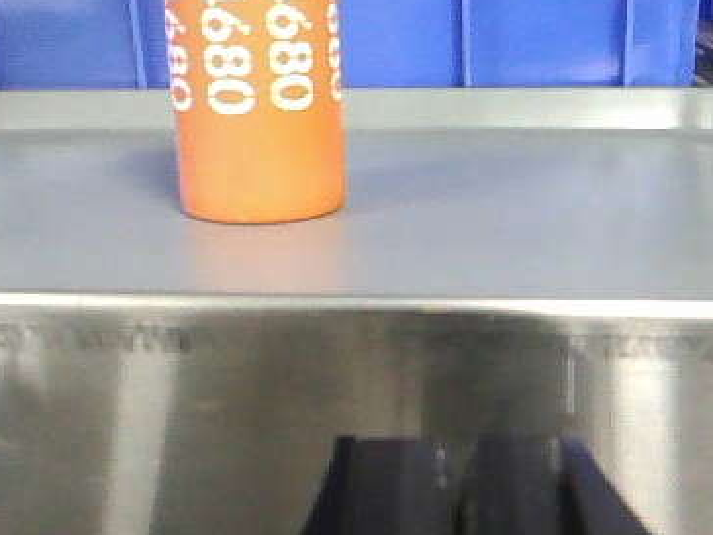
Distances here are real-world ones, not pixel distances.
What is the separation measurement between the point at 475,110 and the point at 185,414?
238mm

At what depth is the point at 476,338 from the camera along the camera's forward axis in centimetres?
16.9

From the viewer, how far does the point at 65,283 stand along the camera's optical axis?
0.788ft

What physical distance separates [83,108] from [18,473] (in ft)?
0.813

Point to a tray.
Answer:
(702,222)

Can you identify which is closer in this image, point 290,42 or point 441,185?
point 290,42

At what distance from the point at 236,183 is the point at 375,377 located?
0.328 ft

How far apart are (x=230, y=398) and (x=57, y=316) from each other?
3.4 cm

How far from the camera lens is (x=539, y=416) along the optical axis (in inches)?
7.11

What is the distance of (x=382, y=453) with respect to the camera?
10.5cm

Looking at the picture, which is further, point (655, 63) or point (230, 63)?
point (655, 63)

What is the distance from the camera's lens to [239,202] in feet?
0.862

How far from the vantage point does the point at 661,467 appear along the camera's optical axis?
177mm

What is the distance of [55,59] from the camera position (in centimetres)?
42.6

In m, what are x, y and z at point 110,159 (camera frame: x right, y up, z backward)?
(-0.087, 0.039, -0.358)

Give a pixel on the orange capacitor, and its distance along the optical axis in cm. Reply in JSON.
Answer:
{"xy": [249, 63], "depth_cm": 24.8}

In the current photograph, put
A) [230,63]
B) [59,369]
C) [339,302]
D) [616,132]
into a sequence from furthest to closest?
[616,132] → [230,63] → [59,369] → [339,302]

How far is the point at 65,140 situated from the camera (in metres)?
0.391

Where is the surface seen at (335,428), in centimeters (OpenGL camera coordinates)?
(-0.4, -3.0, -18.4)
